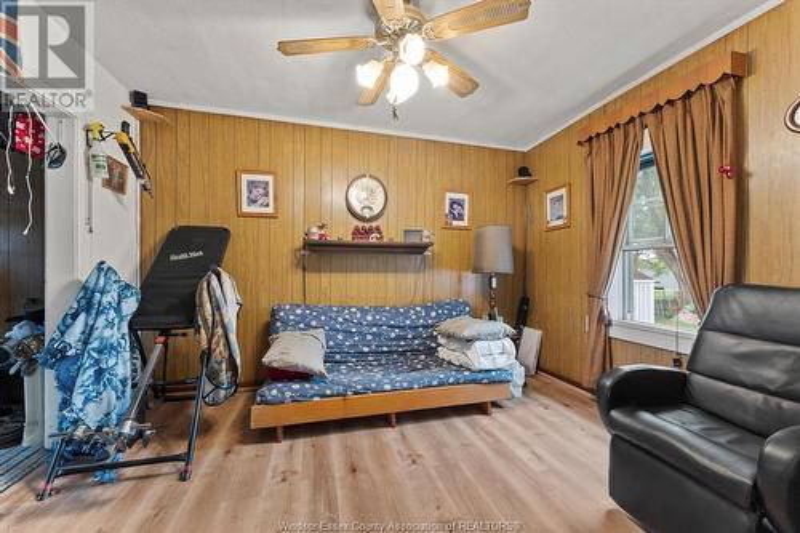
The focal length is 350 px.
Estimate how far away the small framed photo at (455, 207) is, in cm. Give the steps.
Opposite edges: (457, 192), (457, 228)
True span ≈ 37.7 cm
Span in pixels = 228 − 192 = 36 px
Depth = focal length × true span / span in pixels = 350 × 37.7 / 36 = 366.5 cm
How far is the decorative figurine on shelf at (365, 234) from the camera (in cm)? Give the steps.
Opposite edges: (351, 233), (384, 234)
True span ≈ 31.1 cm
Span in pixels = √((384 − 351)² + (234 − 233)²) = 33 px
Depth = focal length × true span / span in pixels = 350 × 31.1 / 33 = 329.8 cm
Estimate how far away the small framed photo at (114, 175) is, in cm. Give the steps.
Opposite edges: (114, 157), (114, 193)
True span ≈ 24.9 cm
Span in pixels = 193 − 157 = 36 px
Depth = focal length × true span / span in pixels = 350 × 24.9 / 36 = 242.1 cm
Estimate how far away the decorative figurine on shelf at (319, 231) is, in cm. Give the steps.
Opposite edges: (304, 233), (329, 233)
True span ≈ 22.4 cm
Span in pixels = 329 − 304 = 25 px
Depth = focal length × true span / span in pixels = 350 × 22.4 / 25 = 313.6 cm
